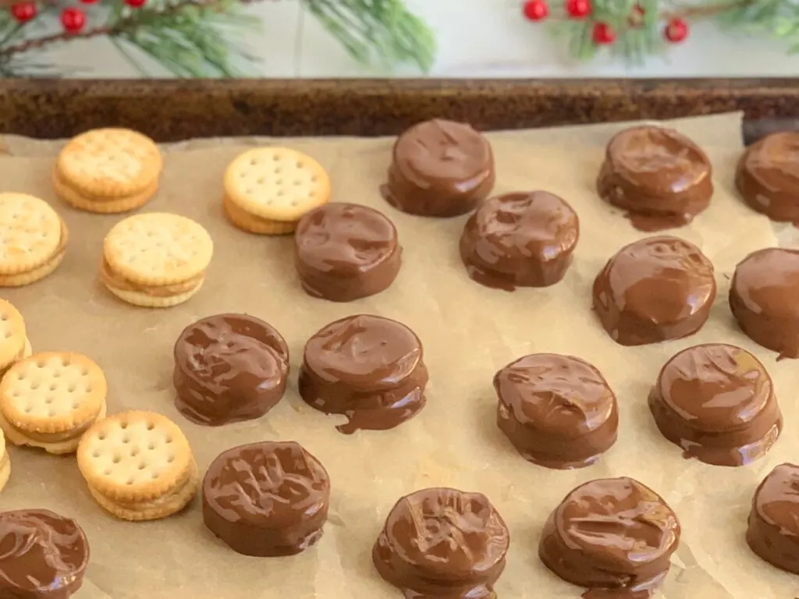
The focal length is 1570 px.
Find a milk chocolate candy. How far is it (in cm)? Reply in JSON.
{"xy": [716, 404], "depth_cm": 63.9}
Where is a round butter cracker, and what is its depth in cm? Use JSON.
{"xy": [135, 456], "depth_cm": 60.6}
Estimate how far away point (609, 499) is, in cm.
60.4
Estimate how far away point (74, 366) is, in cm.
63.0
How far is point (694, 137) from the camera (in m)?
0.765
